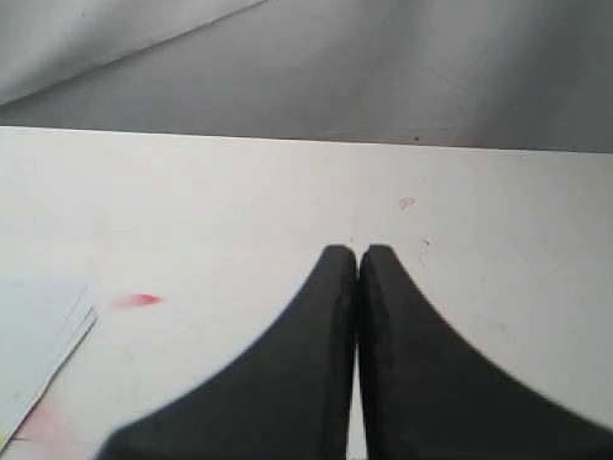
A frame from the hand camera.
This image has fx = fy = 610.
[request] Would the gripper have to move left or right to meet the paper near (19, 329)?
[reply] Left
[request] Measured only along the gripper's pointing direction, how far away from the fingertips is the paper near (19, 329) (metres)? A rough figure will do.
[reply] 0.23 m
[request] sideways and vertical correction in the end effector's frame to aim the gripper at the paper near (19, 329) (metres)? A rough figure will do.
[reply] Left 0.21 m, then down 0.17 m
